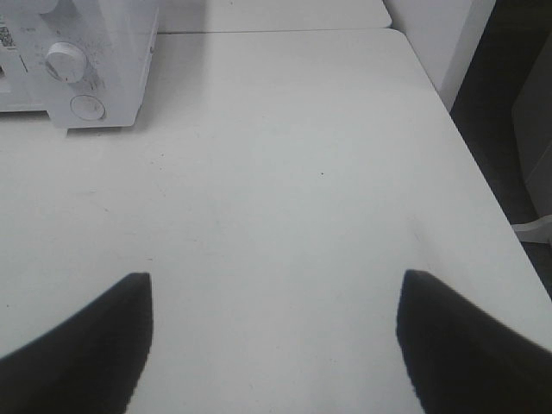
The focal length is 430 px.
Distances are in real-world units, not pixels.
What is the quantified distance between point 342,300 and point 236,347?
0.332ft

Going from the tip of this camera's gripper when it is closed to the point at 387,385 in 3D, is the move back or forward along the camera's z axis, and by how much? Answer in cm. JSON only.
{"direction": "forward", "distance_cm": 21.8}

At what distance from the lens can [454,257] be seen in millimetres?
418

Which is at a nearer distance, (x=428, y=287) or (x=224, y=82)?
(x=428, y=287)

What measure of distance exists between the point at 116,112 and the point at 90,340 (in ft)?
1.501

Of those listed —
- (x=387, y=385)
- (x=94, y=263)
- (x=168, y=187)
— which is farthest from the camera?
(x=168, y=187)

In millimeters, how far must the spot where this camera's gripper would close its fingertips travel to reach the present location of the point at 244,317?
267

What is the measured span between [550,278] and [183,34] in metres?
1.143

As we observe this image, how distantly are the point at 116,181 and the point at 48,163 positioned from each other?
87mm

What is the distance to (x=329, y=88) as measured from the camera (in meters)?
0.600

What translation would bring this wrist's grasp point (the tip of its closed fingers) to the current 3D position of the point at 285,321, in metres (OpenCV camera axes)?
(0.009, 0.081, 0.251)

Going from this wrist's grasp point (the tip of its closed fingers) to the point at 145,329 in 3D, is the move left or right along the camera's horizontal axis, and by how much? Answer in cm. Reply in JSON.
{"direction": "left", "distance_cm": 3.4}

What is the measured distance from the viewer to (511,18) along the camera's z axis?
7.159 ft

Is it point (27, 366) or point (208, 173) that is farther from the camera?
point (208, 173)

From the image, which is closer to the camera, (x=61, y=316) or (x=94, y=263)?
(x=61, y=316)

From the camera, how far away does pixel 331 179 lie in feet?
1.586

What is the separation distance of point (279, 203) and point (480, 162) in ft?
4.138

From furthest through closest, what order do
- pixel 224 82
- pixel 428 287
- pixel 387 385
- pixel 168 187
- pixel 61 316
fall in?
pixel 224 82 → pixel 168 187 → pixel 61 316 → pixel 387 385 → pixel 428 287

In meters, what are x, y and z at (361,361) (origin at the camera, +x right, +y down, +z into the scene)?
(0.069, 0.138, 0.350)

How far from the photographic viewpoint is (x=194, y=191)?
470 mm

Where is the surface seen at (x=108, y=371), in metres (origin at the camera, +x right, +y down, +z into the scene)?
(-0.035, 0.038, 0.090)

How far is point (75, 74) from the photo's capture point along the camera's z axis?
17.33 inches

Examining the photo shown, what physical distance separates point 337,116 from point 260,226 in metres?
0.205

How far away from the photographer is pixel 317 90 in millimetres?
596

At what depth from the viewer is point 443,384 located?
3.79 inches

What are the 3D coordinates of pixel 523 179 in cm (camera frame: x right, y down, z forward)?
(82.3, -3.5, 144.7)

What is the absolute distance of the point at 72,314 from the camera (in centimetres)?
37.6
